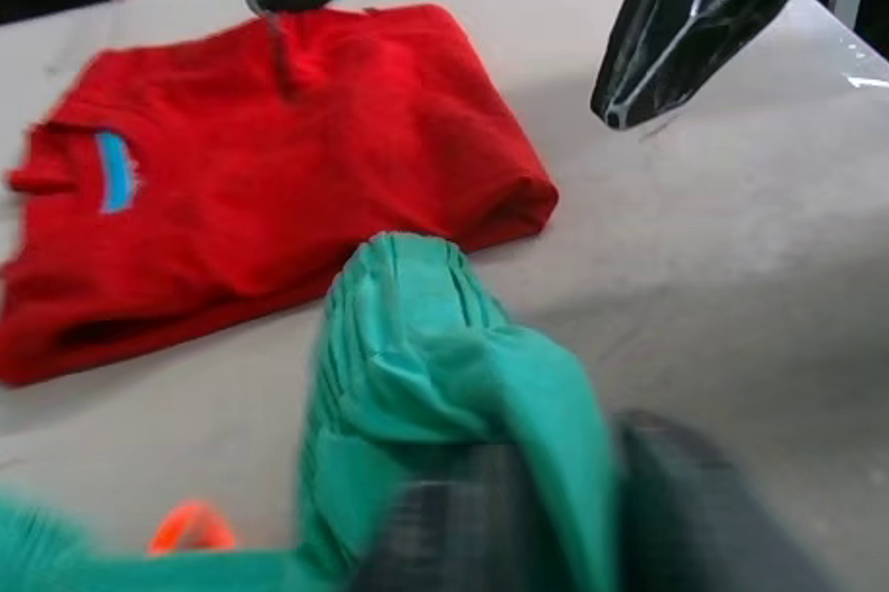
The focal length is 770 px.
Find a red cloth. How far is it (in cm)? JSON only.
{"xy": [270, 169], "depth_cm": 29.6}
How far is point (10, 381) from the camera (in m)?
0.27
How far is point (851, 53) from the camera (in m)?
0.34
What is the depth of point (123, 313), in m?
0.26
